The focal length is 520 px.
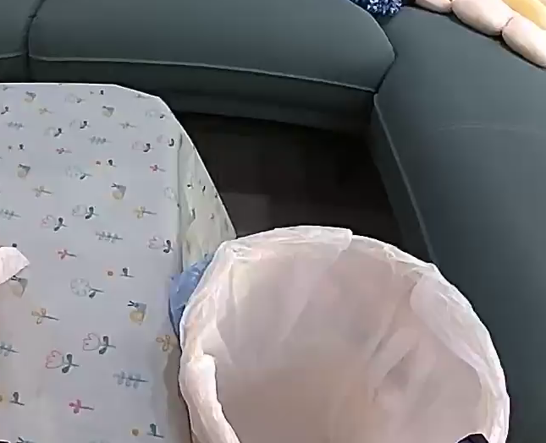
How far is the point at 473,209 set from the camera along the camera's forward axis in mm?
701

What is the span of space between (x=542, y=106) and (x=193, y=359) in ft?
2.984

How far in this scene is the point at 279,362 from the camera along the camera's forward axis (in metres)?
0.530

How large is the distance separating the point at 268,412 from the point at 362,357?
0.116 meters

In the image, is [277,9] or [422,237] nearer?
[422,237]

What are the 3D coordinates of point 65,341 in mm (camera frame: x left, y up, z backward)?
(148, -83, -348)

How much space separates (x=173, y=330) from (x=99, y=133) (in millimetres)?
253

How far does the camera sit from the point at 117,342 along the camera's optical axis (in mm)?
358

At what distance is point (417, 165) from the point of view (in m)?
0.827

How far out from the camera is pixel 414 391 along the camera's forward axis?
0.449 meters

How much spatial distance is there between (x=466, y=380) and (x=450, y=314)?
2.29 inches

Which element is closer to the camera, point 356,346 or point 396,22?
point 356,346

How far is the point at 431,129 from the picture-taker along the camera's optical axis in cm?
84.1

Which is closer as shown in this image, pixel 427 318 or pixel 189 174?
pixel 427 318

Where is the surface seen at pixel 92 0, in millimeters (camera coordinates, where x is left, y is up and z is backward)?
(328, 429, -892)

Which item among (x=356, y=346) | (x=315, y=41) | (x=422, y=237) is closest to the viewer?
(x=356, y=346)

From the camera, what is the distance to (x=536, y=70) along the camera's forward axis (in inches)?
42.98

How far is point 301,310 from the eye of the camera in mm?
492

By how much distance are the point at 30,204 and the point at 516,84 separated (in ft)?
3.087

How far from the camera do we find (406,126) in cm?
89.0

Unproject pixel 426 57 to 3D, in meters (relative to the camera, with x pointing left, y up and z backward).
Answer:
(-0.305, 0.334, -0.989)

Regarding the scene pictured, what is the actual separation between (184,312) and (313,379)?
23.5cm

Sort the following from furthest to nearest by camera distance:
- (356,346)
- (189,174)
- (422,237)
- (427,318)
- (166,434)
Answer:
(422,237) → (189,174) → (356,346) → (427,318) → (166,434)
